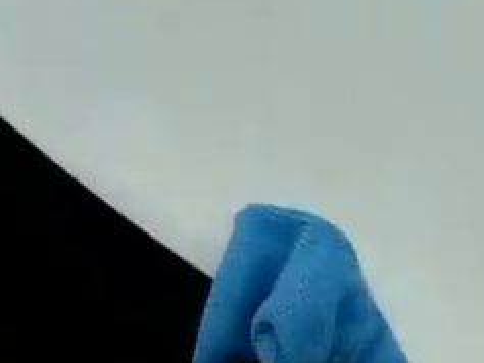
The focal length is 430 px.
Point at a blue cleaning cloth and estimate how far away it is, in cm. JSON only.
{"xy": [293, 310], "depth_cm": 10.1}
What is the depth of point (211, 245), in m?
0.15
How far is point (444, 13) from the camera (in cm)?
18.2
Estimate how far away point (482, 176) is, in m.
0.15
